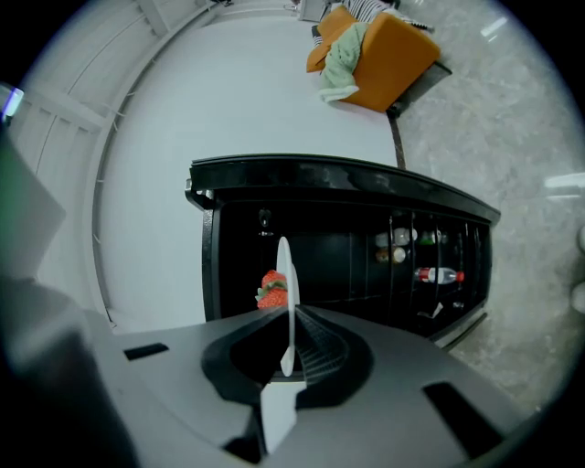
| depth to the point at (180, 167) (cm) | 67 |
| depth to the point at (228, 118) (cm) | 68 |
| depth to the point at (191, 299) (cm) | 70 |
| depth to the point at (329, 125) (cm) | 74 |
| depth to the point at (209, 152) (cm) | 68 |
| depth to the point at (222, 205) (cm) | 22 |
